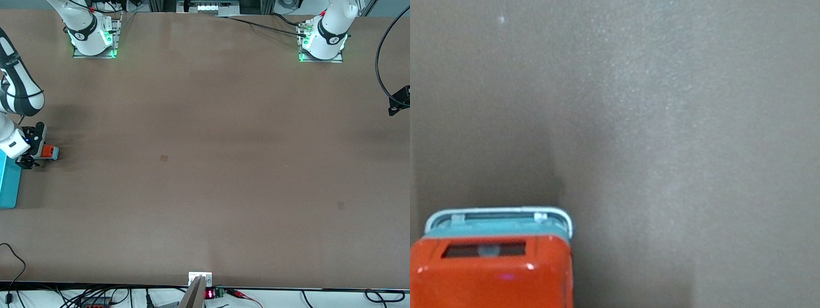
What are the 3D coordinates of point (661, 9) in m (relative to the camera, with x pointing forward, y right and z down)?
(0.170, 0.016, -0.050)

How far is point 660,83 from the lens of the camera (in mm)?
171

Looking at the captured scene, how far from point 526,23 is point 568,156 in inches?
1.91

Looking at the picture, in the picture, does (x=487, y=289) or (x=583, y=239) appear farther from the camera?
(x=583, y=239)

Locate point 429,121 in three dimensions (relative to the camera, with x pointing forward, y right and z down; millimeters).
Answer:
(162, -66, -12)

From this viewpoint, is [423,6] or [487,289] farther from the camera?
[423,6]

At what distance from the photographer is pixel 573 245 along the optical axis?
17.1 centimetres

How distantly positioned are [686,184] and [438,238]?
3.57 inches

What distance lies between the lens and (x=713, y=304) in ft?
0.589

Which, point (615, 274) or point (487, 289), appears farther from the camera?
point (615, 274)

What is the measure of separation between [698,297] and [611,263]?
3.6 cm

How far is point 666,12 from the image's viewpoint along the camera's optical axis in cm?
17.0

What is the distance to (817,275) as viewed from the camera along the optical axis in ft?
0.603

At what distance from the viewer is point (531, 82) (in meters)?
0.166

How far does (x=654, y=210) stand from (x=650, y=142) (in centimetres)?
2.5

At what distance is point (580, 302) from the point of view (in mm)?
173

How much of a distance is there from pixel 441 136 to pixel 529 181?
0.035 metres

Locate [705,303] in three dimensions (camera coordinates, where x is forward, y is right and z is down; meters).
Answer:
(0.179, 0.034, 0.058)

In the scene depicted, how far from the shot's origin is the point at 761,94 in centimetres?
17.6

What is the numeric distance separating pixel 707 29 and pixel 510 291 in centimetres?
11.3

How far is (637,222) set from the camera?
174 mm
